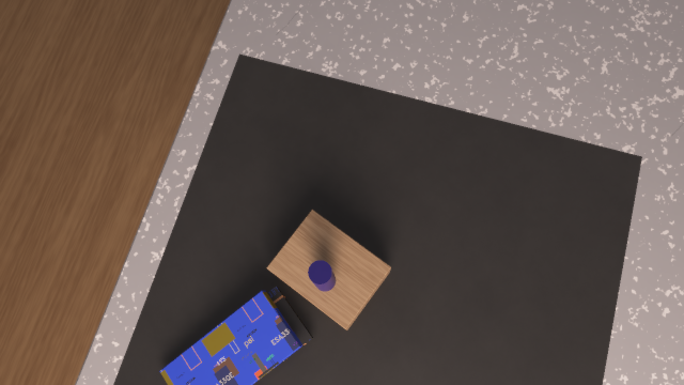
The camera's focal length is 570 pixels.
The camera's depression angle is 74 degrees.
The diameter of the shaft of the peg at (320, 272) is 0.7 in.
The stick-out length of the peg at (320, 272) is 2.0 in.
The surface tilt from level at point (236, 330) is 11 degrees.
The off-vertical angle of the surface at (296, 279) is 90 degrees.
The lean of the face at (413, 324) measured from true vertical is 90 degrees.
